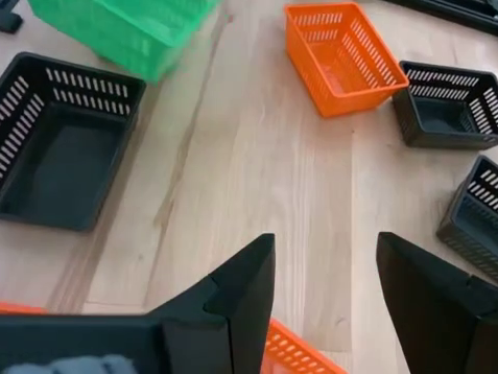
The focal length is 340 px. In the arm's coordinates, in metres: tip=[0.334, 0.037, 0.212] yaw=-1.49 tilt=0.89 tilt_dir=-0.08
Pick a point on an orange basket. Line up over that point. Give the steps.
Orange basket: pixel (289, 356)
Where the gripper would land: (255, 329)
Gap right in the image ~ 0.027 m
Gap up in the image ~ -0.023 m
Image right, in the arm's axes = (cos(yaw), sin(yaw)) = (cos(-1.49), sin(-1.49)) = (0.081, -0.997)
Image up, in the arm's axes = (-sin(yaw), cos(yaw)) = (0.997, 0.081)
Move = gap right * image right + gap up * image up = 0.027 * (0.081, -0.997) + (-0.023) * (0.997, 0.081) = (-0.021, -0.029) m
Target = tip + move = (0.334, 0.037) + (-0.021, -0.029) = (0.313, 0.008) m
Length of the move = sqrt((-0.021)**2 + (-0.029)**2) = 0.036 m
Lined up before moving (within 0.02 m)? 0.036 >= 0.02, so no
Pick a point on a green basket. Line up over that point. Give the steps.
Green basket: pixel (137, 29)
Where the gripper would land: (255, 329)
Gap right in the image ~ -0.131 m
Gap up in the image ~ 0.234 m
Image right, in the arm's axes = (cos(yaw), sin(yaw)) = (cos(-1.49), sin(-1.49)) = (0.081, -0.997)
Image up, in the arm's axes = (-sin(yaw), cos(yaw)) = (0.997, 0.081)
Move = gap right * image right + gap up * image up = -0.131 * (0.081, -0.997) + 0.234 * (0.997, 0.081) = (0.223, 0.150) m
Target = tip + move = (0.334, 0.037) + (0.223, 0.150) = (0.557, 0.187) m
Length of the move = sqrt(0.223**2 + 0.150**2) = 0.269 m
Lined up before moving (within 0.02 m)? 0.269 >= 0.02, so no
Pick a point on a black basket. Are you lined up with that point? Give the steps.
Black basket: pixel (44, 138)
Where the gripper would land: (255, 329)
Gap right in the image ~ -0.216 m
Gap up in the image ~ 0.164 m
Image right, in the arm's axes = (cos(yaw), sin(yaw)) = (cos(-1.49), sin(-1.49)) = (0.081, -0.997)
Image up, in the arm's axes = (-sin(yaw), cos(yaw)) = (0.997, 0.081)
Move = gap right * image right + gap up * image up = -0.216 * (0.081, -0.997) + 0.164 * (0.997, 0.081) = (0.146, 0.229) m
Target = tip + move = (0.334, 0.037) + (0.146, 0.229) = (0.480, 0.266) m
Length of the move = sqrt(0.146**2 + 0.229**2) = 0.272 m
Lined up (within 0.02 m)? 0.272 >= 0.02, so no
